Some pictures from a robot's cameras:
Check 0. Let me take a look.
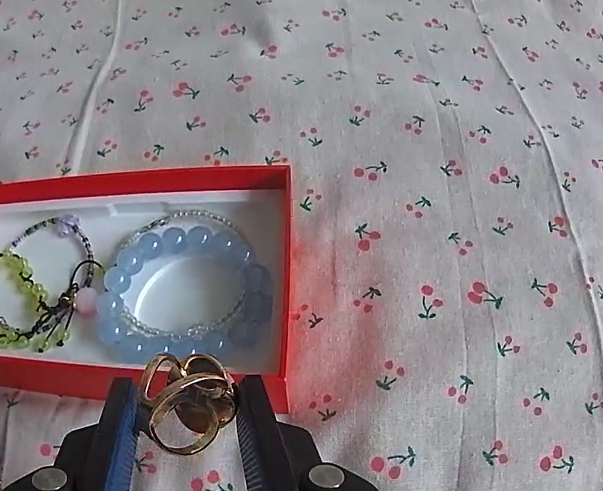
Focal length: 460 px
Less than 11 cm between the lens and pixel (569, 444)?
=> No
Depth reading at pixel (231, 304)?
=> About 18.8 cm
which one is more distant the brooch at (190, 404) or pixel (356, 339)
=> Pixel (356, 339)
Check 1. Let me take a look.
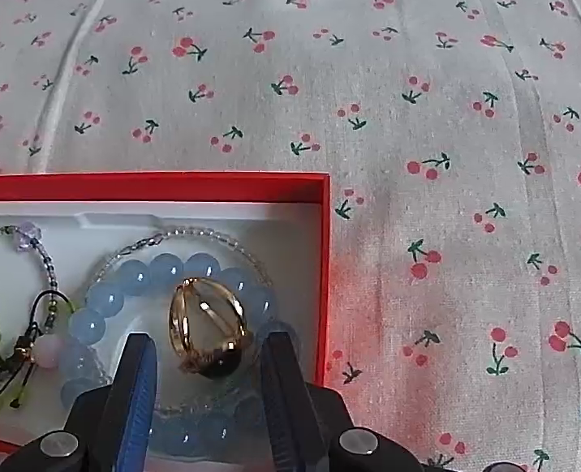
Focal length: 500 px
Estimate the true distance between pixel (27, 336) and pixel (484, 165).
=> About 19.1 cm
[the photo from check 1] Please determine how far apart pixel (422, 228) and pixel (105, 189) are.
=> About 12.1 cm
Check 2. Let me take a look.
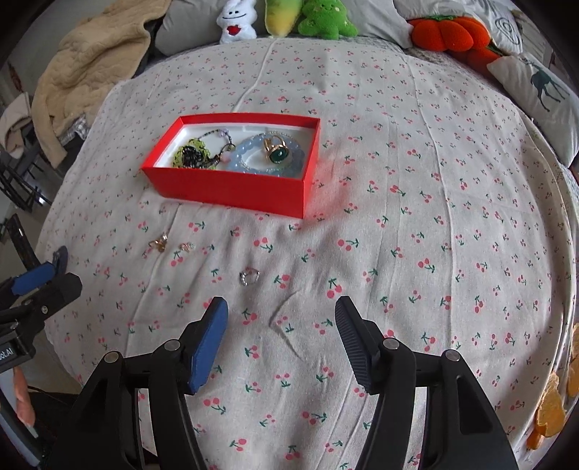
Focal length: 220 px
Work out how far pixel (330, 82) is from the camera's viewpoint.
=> About 30.1 cm
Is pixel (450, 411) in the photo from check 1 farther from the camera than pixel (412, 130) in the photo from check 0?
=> No
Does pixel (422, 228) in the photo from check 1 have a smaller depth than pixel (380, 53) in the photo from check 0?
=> Yes
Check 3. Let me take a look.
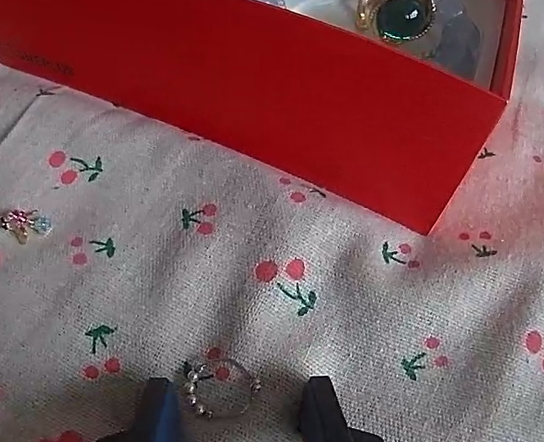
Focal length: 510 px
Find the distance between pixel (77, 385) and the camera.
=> About 11.5 cm
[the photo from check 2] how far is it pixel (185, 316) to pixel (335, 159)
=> About 23.2 cm
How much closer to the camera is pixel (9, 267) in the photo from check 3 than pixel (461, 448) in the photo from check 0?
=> 4.6 cm
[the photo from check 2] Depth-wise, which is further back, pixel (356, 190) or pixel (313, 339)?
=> Pixel (356, 190)
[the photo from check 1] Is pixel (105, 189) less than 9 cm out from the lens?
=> No
